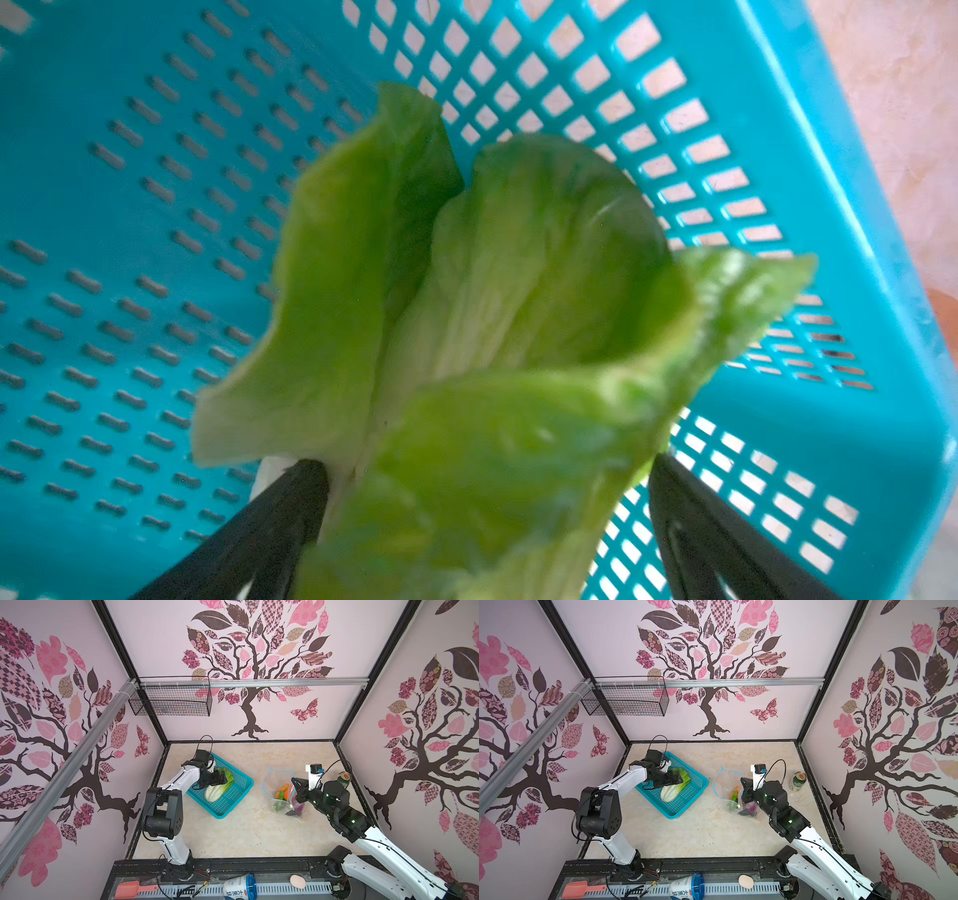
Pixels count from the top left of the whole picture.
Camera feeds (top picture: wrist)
| front-most of the spot at (149, 189), the teal basket seen at (808, 155) | The teal basket seen at (808, 155) |
| closer: the spot at (108, 470) or the spot at (835, 509) | The spot at (108, 470) |
| the spot at (875, 237) or the spot at (152, 409) farther away | The spot at (152, 409) |
| the spot at (247, 195) depth (from camera) | 12.3 centimeters |
| the spot at (241, 282) depth estimate | 12.6 centimeters |
| distance between the spot at (247, 195) and the teal basket seen at (808, 155) | 16.8 centimeters |
